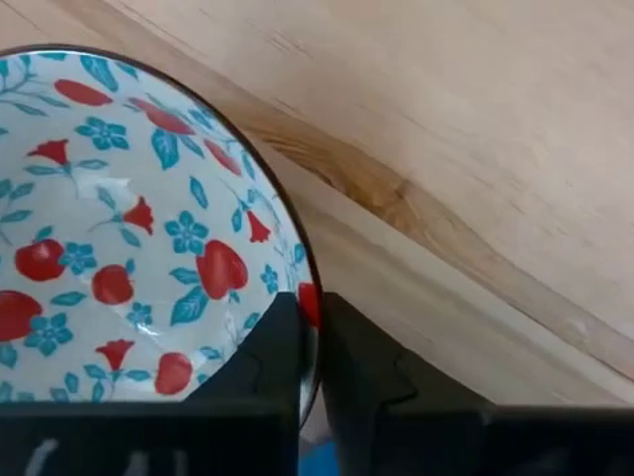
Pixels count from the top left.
**Can you tell how far the point at column 105, row 305 is from the camera, in centimeters? Round it. Write numbers in words.**
fifteen centimetres

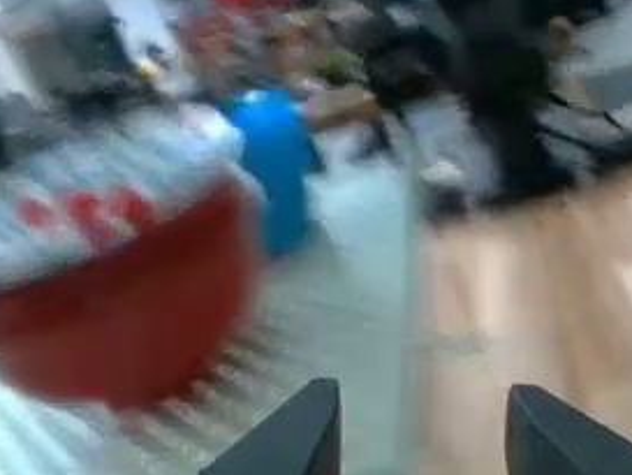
**Can you tell how far the point at column 193, row 191 is from the camera, in centimeters? Round it. Write numbers in words.**
twenty-seven centimetres

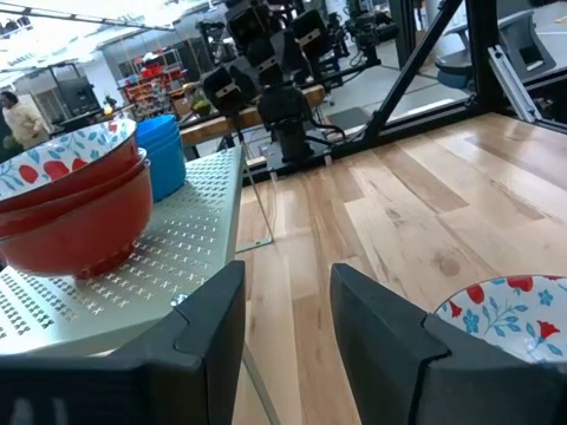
**Can you tell how far the point at column 351, row 157 is from the camera, in centimeters? Round it. Write numbers in words.**
seventy-five centimetres

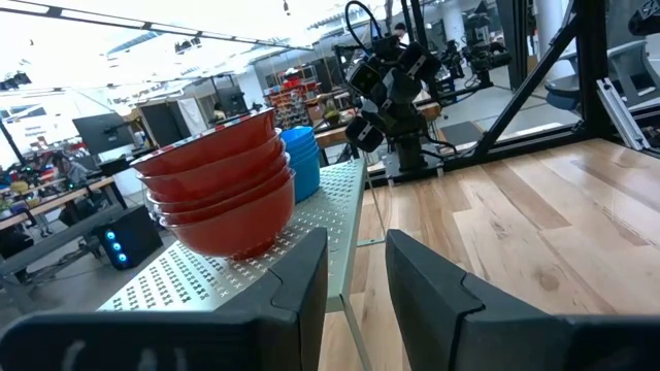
**Can you tell how far the point at column 330, row 317 is from the camera, in centimeters? Round it. Write numbers in words.**
forty centimetres

